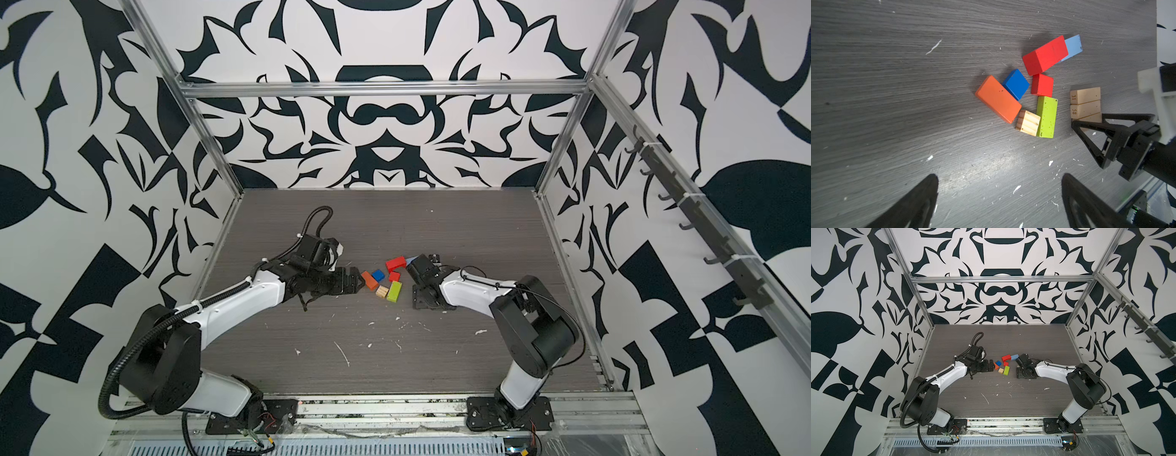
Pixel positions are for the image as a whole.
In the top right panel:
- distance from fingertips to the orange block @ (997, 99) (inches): 4
